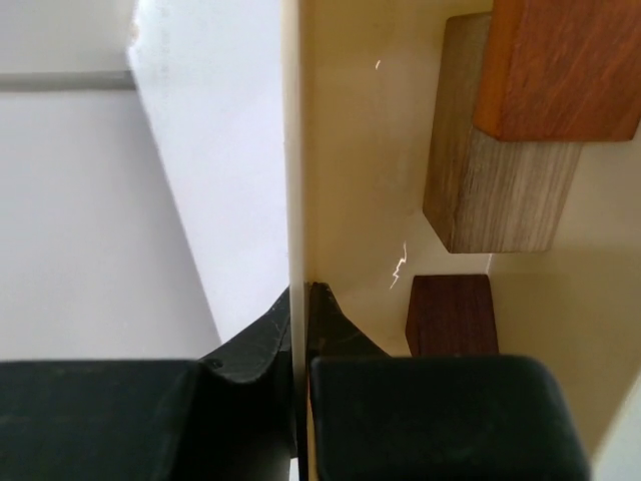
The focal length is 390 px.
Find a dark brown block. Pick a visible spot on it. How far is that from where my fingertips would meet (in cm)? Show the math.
Where the fingertips would meet: pixel (307, 288), depth ≈ 14.9 cm
Dark brown block: pixel (451, 315), depth ≈ 17.8 cm
Forward = object depth - fingertip depth = 17.8 - 14.9 = 2.9 cm
Right of the fingertips ≈ 6.4 cm
Down from the fingertips ≈ 1.5 cm
Straight-line distance = √(forward² + right² + down²) = √(2.9² + 6.4² + 1.5²) = 7.2 cm
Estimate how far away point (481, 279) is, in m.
0.185
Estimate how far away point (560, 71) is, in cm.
10.5
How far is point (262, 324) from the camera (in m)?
0.100
